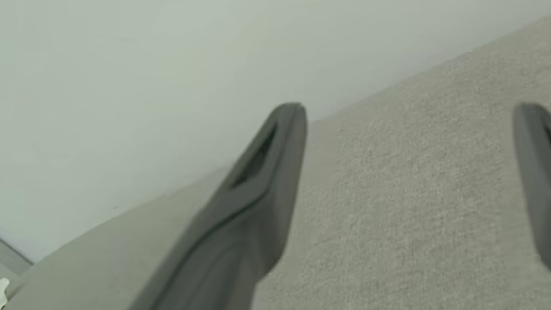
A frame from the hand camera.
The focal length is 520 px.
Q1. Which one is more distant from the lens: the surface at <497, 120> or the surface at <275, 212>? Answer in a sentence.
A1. Checking the surface at <497, 120> against the surface at <275, 212>, the farther from the camera turns out to be the surface at <497, 120>.

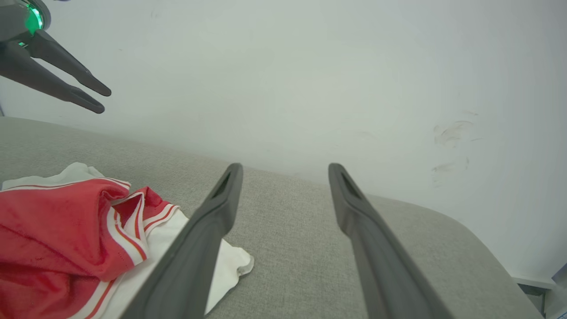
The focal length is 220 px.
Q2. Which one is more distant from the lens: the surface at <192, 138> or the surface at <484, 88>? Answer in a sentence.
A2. Checking the surface at <192, 138> against the surface at <484, 88>, the farther from the camera turns out to be the surface at <192, 138>.

